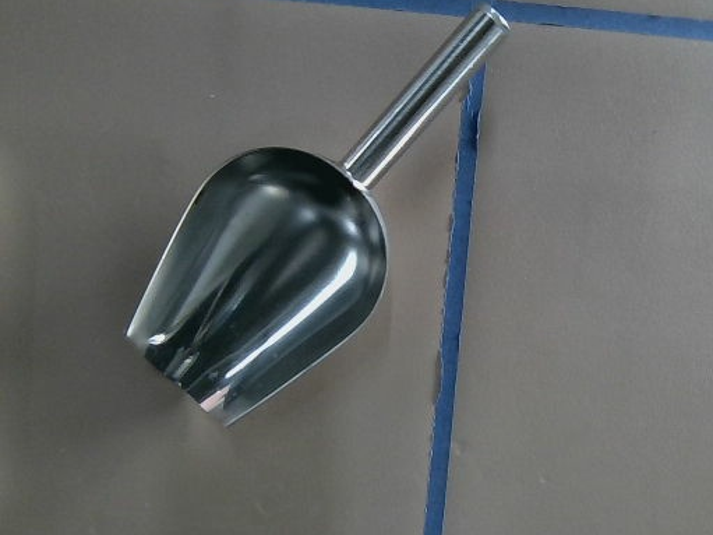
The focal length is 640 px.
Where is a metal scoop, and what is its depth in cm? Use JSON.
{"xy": [265, 289], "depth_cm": 31.0}
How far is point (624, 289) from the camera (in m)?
0.341
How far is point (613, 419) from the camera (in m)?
0.347
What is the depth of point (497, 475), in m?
0.348
